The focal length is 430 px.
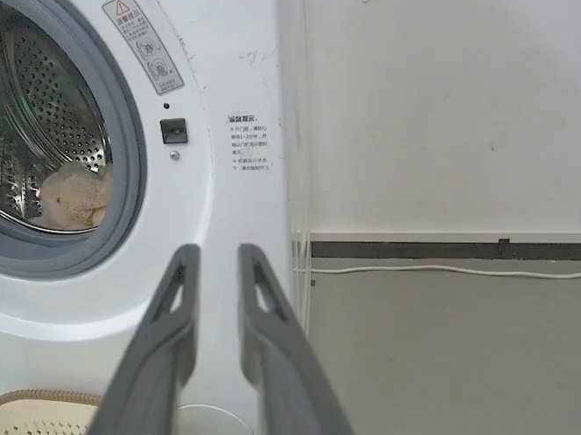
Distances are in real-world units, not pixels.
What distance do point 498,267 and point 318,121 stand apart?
475 millimetres

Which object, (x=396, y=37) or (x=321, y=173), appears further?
(x=321, y=173)

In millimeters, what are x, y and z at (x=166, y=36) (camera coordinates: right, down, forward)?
(-96, -142, 326)

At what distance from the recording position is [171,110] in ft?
1.166

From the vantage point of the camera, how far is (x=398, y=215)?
3.165 ft

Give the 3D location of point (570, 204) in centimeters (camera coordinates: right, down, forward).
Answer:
(53.0, -2.3, 92.4)

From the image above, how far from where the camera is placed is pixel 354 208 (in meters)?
0.970

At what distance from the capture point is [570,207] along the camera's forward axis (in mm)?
928

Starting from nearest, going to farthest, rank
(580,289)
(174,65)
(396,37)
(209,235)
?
(174,65)
(209,235)
(396,37)
(580,289)

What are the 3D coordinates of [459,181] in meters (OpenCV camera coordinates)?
(0.326, -0.071, 0.920)

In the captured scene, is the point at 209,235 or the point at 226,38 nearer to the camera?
the point at 226,38

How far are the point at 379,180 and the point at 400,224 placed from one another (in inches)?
4.51

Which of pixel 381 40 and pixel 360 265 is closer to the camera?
pixel 381 40

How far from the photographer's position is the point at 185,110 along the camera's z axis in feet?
1.162

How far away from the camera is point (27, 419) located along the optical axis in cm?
50.9

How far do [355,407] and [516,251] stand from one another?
509mm

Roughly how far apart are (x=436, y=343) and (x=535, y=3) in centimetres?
58.4

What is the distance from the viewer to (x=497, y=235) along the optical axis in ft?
3.135

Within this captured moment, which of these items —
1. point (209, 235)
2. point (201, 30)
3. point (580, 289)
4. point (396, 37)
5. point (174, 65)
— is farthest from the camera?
point (580, 289)

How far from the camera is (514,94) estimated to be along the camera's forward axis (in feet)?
2.758

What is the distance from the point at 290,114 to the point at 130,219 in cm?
18.6

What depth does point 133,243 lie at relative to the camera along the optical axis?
0.424m

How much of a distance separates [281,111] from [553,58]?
681 mm
